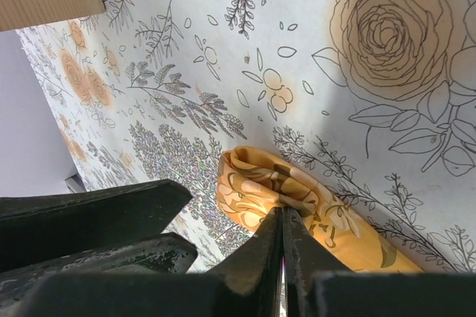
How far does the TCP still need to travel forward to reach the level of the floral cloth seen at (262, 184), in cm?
0.7 cm.
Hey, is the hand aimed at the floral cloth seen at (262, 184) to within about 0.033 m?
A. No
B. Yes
B
